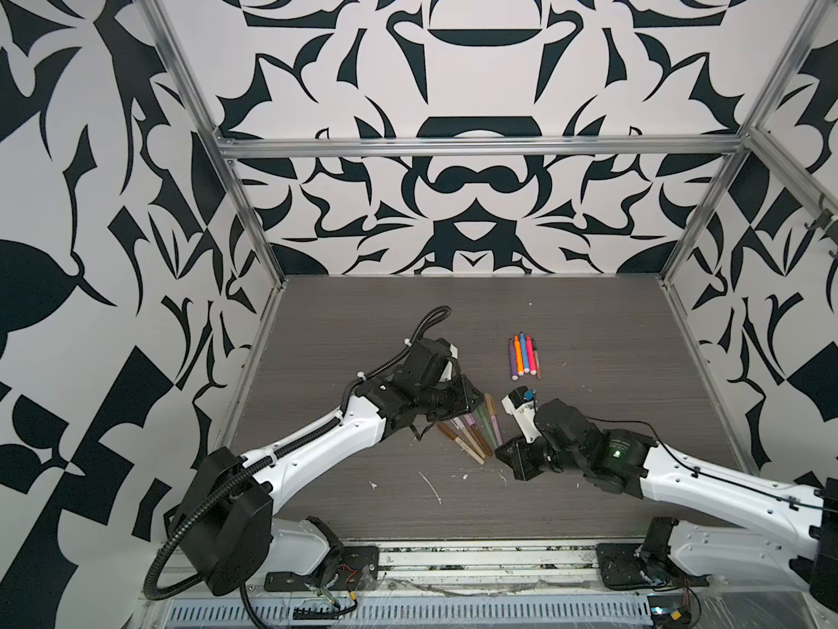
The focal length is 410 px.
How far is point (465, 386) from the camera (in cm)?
71.8
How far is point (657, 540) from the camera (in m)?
0.666
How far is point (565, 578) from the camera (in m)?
0.745
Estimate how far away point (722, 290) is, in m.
1.036
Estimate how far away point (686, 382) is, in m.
1.046
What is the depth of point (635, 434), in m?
0.580
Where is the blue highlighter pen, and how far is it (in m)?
(526, 367), 1.019 m
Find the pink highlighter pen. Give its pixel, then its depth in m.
(532, 369), 1.018 m
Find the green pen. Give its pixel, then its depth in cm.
(541, 347), 107.2 cm
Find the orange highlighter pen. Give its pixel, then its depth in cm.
(519, 361), 102.9 cm
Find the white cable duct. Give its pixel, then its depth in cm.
(568, 610), 71.3 cm
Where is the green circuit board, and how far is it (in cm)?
(670, 612), 71.8 cm
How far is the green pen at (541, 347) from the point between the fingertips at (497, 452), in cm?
37.5
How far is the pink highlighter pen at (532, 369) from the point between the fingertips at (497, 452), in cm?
29.5
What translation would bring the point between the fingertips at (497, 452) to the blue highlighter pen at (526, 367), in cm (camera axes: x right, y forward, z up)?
9.6, 24.5, 13.2
